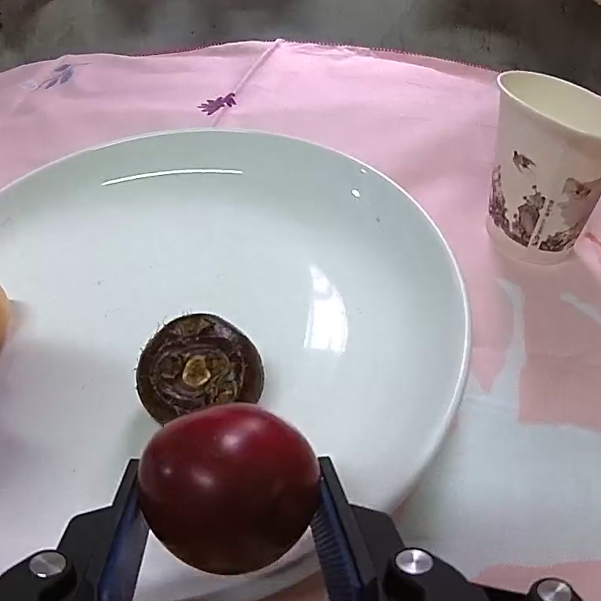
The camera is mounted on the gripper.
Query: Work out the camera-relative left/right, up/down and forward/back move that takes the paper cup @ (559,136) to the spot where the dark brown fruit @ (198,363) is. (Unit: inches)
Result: Left: 5.8 inches; down: 3.7 inches; forward: 0.3 inches
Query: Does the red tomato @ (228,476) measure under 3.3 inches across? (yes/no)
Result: Yes
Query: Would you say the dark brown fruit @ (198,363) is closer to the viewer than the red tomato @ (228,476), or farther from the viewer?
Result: Farther
